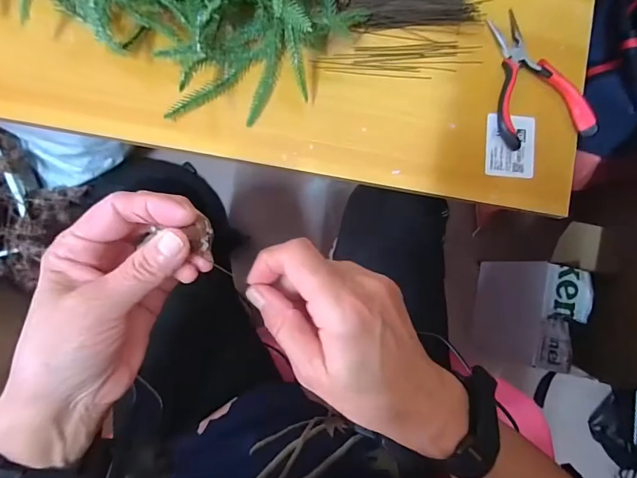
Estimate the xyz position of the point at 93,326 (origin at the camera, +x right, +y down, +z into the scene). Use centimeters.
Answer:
(-10.9, 4.3, 19.7)

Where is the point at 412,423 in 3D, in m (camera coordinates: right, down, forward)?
(0.052, 0.101, 0.208)

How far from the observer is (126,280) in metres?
0.20

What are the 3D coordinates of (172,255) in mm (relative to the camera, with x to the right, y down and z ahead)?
(-73, 9, 202)

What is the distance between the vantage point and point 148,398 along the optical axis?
15.36 inches

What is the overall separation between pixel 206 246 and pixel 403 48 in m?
0.27

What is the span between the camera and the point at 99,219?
214 millimetres

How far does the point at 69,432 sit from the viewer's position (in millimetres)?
215

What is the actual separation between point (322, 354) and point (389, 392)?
0.132ft

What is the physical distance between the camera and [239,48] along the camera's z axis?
340 millimetres

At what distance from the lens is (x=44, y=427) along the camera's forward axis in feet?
0.67

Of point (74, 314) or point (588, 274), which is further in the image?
point (588, 274)

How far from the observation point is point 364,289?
0.674ft

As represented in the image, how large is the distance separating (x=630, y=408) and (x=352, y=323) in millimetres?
1017

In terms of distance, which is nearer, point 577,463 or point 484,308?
point 484,308

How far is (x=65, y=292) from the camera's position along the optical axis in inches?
7.96

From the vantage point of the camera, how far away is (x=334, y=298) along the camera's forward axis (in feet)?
0.65

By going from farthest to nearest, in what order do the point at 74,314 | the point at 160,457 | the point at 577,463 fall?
the point at 577,463 → the point at 160,457 → the point at 74,314

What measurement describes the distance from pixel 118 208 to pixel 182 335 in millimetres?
247

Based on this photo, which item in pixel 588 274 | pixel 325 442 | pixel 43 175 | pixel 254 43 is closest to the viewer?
pixel 325 442

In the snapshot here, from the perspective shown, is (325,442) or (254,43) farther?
(254,43)

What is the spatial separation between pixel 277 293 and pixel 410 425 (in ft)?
0.34

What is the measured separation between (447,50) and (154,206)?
30.5cm
